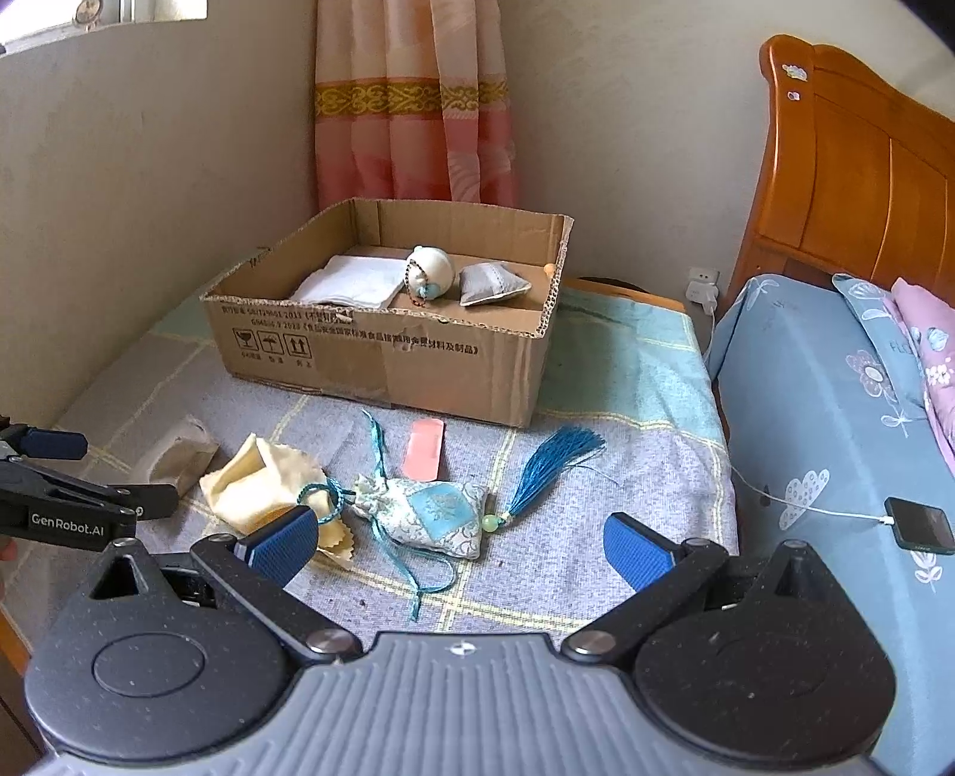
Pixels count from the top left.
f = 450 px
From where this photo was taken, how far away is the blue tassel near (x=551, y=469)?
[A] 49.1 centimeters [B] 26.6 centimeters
B

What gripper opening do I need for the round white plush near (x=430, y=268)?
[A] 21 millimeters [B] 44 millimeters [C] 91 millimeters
B

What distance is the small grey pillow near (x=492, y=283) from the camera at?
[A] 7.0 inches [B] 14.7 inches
B

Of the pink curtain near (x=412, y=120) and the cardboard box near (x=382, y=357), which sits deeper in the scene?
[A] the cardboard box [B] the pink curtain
B

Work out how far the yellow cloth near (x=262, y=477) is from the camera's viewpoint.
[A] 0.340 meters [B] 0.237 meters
B

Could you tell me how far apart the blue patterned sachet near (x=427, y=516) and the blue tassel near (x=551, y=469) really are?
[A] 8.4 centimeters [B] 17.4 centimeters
A

